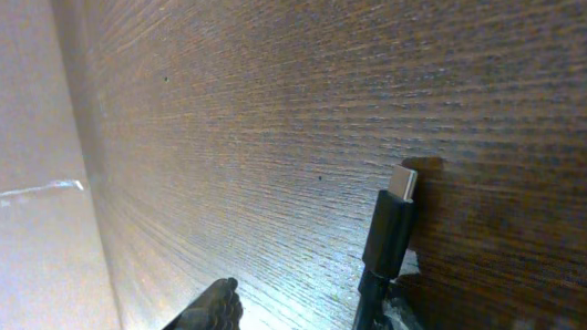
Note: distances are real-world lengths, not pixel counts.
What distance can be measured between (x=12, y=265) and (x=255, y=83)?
0.782 metres

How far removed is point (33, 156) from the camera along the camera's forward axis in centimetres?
70.0

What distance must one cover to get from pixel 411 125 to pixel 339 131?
0.025m

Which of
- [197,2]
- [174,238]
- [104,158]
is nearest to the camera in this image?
[197,2]

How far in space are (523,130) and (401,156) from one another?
1.12 inches

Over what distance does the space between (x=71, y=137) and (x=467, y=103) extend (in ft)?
2.688

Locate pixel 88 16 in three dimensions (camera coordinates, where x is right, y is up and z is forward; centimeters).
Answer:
(-22.5, 16.4, 40.3)

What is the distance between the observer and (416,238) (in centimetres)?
8.6

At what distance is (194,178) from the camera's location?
0.212 metres

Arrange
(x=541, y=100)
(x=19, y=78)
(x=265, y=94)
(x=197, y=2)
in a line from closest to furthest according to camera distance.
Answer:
1. (x=541, y=100)
2. (x=265, y=94)
3. (x=197, y=2)
4. (x=19, y=78)

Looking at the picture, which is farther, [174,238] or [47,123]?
[47,123]

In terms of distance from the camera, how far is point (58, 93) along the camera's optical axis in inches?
28.40

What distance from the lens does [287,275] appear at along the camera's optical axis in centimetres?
14.2

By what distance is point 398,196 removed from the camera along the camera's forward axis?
8.3cm

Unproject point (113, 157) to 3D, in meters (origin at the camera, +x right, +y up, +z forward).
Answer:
(-0.211, 0.008, 0.430)

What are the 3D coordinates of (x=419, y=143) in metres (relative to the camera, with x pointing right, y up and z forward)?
(0.029, 0.005, 0.081)

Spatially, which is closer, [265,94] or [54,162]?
[265,94]

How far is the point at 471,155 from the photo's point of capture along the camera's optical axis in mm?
71

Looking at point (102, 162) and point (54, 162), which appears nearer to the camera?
point (102, 162)

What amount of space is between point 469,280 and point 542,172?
0.095 ft

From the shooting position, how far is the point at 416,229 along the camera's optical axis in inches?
3.37

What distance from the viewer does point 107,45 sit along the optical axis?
344 mm

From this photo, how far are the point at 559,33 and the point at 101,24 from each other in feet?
1.276
